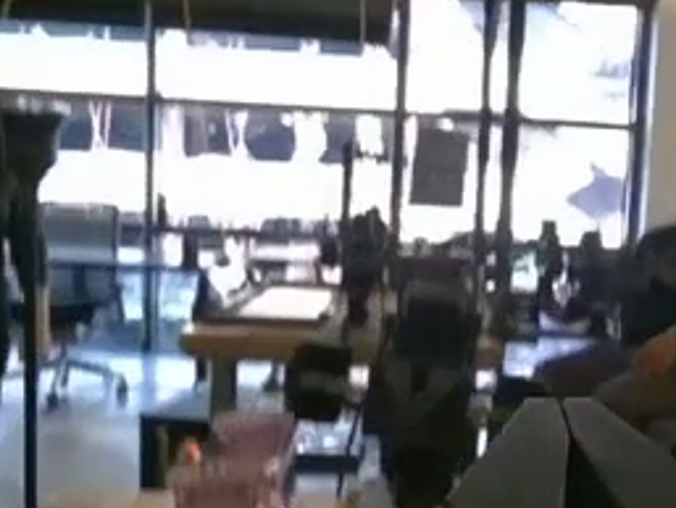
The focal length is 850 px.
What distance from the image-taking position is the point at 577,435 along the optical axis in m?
0.09

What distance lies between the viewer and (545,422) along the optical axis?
3.71 inches

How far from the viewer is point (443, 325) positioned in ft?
2.12

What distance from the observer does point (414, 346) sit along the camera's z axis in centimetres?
63.7

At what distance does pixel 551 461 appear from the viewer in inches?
3.25
